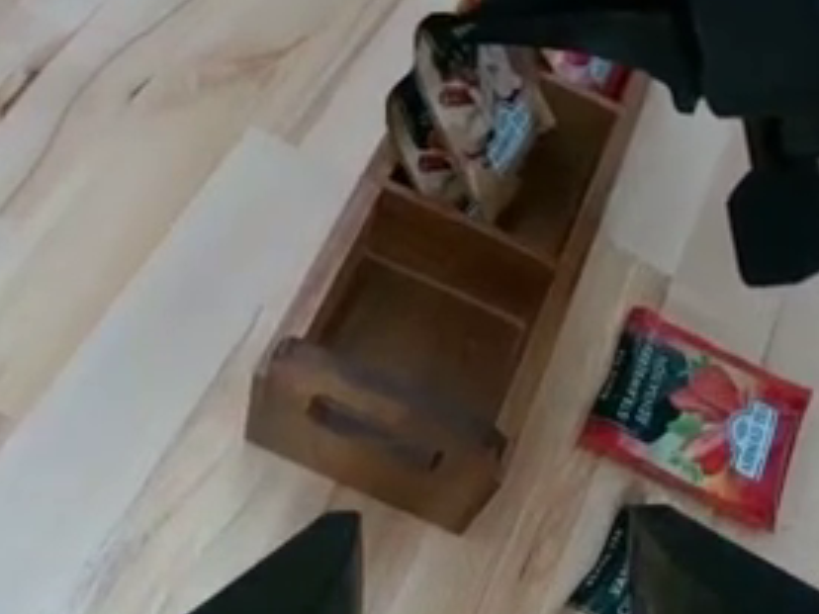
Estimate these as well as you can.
Can you estimate how wide the red sachet at (695, 419) actually is?
7.2 centimeters

What is the distance between the camera and the red sachet at (695, 419)?
35.0 centimeters

